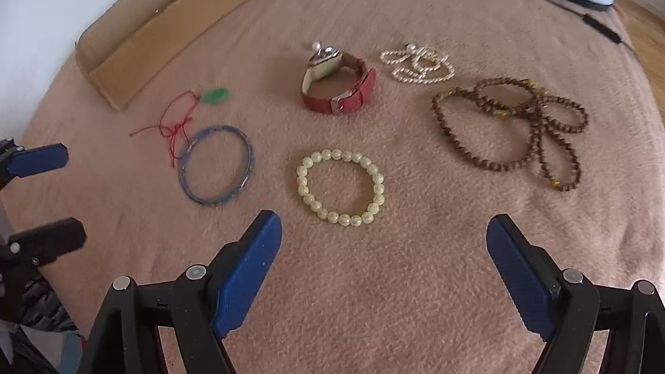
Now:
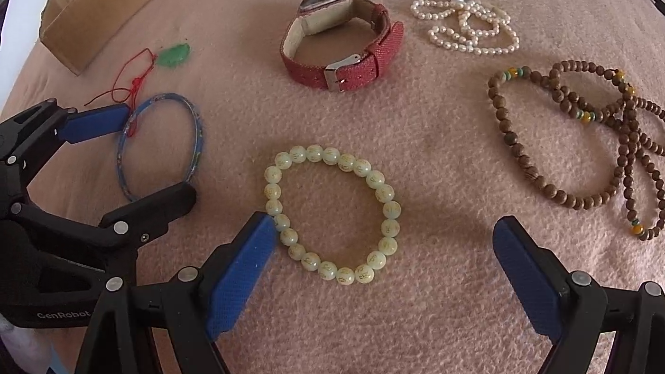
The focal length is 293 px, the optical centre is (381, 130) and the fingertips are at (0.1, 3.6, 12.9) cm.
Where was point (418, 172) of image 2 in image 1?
[391, 156]
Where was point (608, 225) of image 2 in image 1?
[529, 181]
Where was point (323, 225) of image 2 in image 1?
[338, 191]
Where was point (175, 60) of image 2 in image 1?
[218, 99]
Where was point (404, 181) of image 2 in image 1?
[384, 162]
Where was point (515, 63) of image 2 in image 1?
[450, 86]
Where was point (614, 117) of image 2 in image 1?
[526, 111]
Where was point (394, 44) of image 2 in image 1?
[371, 83]
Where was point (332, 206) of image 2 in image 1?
[343, 180]
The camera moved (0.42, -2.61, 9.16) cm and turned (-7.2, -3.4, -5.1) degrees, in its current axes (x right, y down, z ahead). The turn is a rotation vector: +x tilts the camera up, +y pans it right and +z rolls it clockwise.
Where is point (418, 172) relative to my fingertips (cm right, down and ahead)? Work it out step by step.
Same point in image 1: (391, 156)
Lens distortion: small
With the camera's turn undone = (391, 156) rotated by (7.2, 3.4, 5.1) degrees = (408, 121)
Shift in y = 121 − 172 = -51 px
Pixels from centre = 121 − 130 = -9 px
Depth = (focal length × move down − pixels from centre × move ahead) ÷ shift = (293 × (-2.61) − (-9) × 9.16) ÷ (-51) = (-764.73 − (-82.44)) ÷ (-51) = -682.29 ÷ (-51) = 13.4 cm
Right of the camera = (x − centre x) × depth ÷ focal length = (418 − 381) × 13.4 ÷ 293 = 1.7 cm
Down from the camera = (y − centre y) × depth ÷ focal length = (172 − 130) × 13.4 ÷ 293 = 1.9 cm
Offset = (right, down, depth) − fingertips = (1.7, 1.9, 13.4) − (0.1, 3.6, 12.9) = (1.6, -1.7, 0.5) cm
Between the fingers? maybe
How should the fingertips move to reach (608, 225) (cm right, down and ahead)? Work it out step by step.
Same point in image 1: (529, 181)
Lens distortion: too large to triangulate
Depth by eye ≈ 11.7 cm
Right of the camera ≈ 12.4 cm
Down from the camera ≈ 5.1 cm
Offset = (right, down, depth) − fingertips = (12.4, 5.1, 11.7) − (0.1, 3.6, 12.9) = (12.3, 1.5, -1.2) cm
Between the fingers? no
